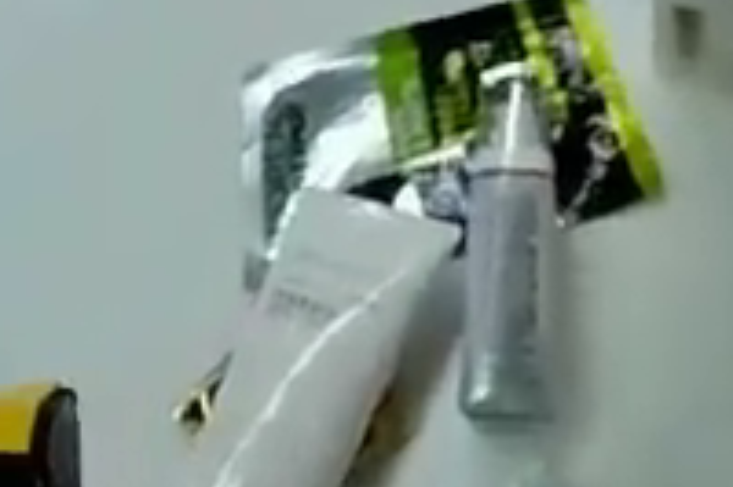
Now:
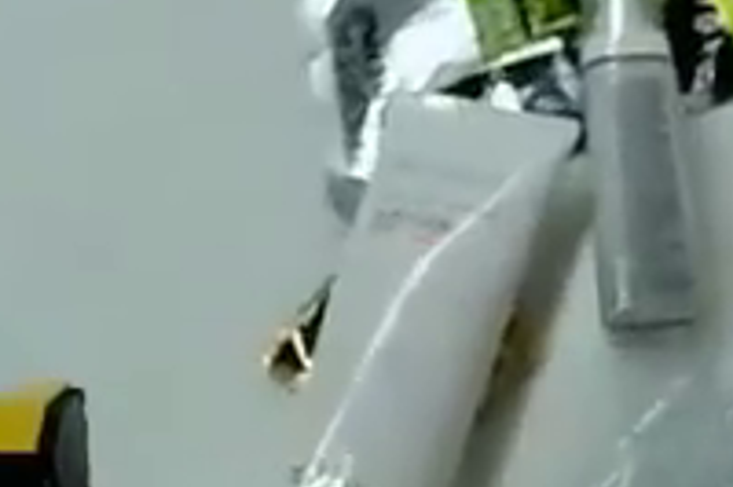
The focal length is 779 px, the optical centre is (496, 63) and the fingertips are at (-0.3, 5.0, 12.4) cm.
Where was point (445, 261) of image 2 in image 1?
[329, 345]
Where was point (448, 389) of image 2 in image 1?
[321, 456]
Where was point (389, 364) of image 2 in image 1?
[272, 430]
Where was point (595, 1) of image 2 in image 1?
[493, 116]
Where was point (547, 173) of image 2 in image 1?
[428, 273]
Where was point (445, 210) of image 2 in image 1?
[335, 299]
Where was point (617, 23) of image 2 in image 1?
[510, 138]
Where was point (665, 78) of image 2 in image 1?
[542, 193]
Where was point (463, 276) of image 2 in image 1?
[342, 359]
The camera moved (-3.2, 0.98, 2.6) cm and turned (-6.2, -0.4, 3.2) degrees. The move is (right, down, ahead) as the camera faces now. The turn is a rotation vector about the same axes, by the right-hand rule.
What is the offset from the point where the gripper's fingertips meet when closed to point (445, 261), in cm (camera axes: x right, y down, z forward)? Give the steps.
In image 1: (329, 345)
Lens distortion: too large to triangulate
Estimated depth ≈ 20.7 cm
Right of the camera = (x - centre x) · depth / focal length = (445 - 496) · 20.7 / 779 = -1.4 cm
Down from the camera = (y - centre y) · depth / focal length = (261 - 63) · 20.7 / 779 = 5.3 cm
Offset = (right, down, depth) - fingertips = (-1.4, 5.3, 20.7) - (-0.3, 5.0, 12.4) = (-1.1, 0.3, 8.3) cm
Would the fingertips close on that exact spot? no
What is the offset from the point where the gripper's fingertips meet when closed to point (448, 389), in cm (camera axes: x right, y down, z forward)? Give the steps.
In image 1: (321, 456)
Lens distortion: too large to triangulate
Estimated depth ≈ 19.0 cm
Right of the camera ≈ -1.2 cm
Down from the camera ≈ 8.5 cm
Offset = (right, down, depth) - fingertips = (-1.2, 8.5, 19.0) - (-0.3, 5.0, 12.4) = (-0.9, 3.5, 6.6) cm
Would the fingertips close on that exact spot? no
